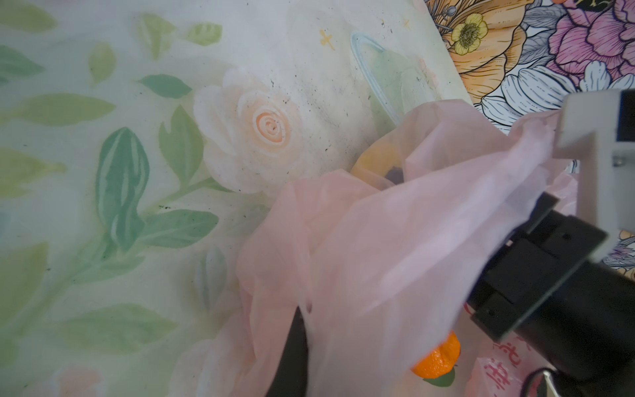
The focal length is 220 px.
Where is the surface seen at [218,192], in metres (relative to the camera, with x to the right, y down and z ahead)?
(-0.064, 0.001, 0.157)

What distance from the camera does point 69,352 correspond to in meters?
0.106

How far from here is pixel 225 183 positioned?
6.32 inches

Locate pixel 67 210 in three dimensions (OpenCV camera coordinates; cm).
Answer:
(-12.4, 0.9, 11.4)

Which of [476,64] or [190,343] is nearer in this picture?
[190,343]

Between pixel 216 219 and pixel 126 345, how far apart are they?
7.5 cm

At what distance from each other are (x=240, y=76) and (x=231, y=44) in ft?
0.085

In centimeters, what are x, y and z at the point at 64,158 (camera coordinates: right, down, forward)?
(-12.8, -1.6, 11.7)

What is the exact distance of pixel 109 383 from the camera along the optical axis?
0.112 meters

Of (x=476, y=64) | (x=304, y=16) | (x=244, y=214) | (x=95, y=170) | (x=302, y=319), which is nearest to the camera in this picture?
(x=302, y=319)

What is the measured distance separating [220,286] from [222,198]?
55 mm

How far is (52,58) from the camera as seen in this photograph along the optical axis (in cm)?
12.0

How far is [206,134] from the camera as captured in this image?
159mm

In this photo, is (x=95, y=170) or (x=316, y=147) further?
(x=316, y=147)

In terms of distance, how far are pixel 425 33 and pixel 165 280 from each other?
1.731 ft

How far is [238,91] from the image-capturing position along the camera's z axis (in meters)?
0.179

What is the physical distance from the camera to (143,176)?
0.440 feet

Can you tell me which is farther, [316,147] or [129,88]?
[316,147]

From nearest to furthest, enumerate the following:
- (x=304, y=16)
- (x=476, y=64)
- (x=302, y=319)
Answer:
(x=302, y=319) < (x=304, y=16) < (x=476, y=64)

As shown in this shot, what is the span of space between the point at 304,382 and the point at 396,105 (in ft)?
1.057

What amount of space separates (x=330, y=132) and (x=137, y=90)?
0.156 metres

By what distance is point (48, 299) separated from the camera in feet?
0.346

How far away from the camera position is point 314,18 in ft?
0.804
